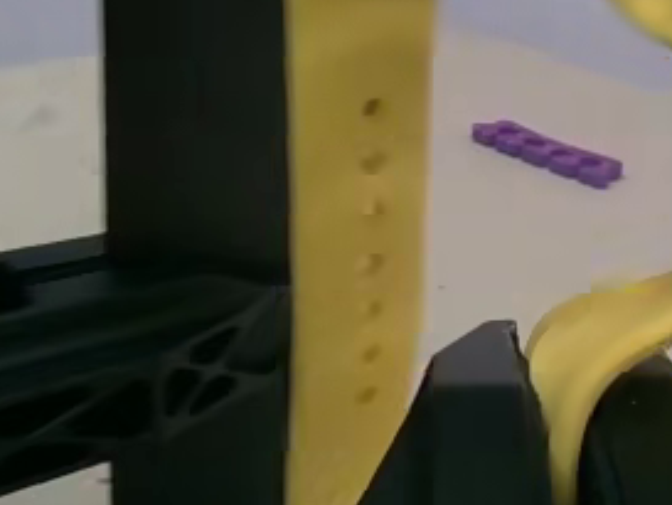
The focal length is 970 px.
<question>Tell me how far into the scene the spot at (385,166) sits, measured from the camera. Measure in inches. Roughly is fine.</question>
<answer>5 in</answer>
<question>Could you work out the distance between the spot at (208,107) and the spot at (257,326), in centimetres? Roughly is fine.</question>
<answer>3 cm</answer>
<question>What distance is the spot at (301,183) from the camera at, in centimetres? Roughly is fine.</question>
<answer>13 cm</answer>
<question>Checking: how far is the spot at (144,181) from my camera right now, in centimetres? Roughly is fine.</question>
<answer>13 cm</answer>
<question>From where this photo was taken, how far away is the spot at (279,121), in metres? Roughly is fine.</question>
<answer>0.13 m</answer>
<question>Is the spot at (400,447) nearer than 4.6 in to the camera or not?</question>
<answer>Yes</answer>
